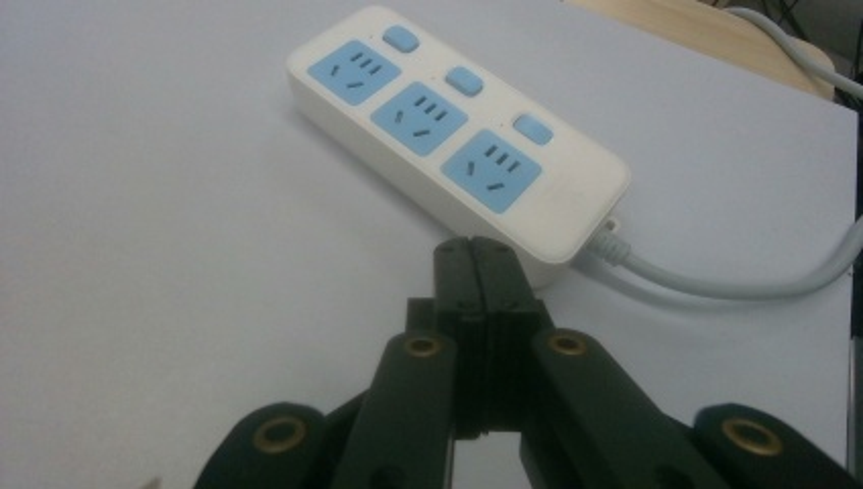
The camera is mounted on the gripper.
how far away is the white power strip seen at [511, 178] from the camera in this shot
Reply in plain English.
Looking through the camera, the white power strip seen at [511, 178] is about 19.2 cm away.
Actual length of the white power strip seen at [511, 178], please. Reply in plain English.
The maximum extent of the white power strip seen at [511, 178] is roughly 16.5 cm.
